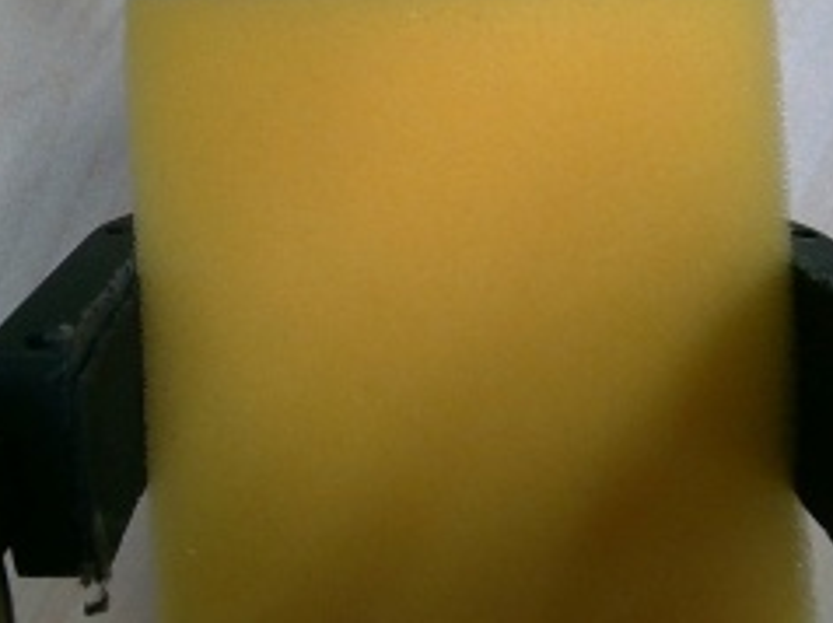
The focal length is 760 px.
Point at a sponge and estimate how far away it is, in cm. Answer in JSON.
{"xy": [456, 456], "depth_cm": 8.0}
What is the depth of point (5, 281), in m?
0.13
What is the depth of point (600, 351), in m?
0.08
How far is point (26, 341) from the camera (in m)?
0.07
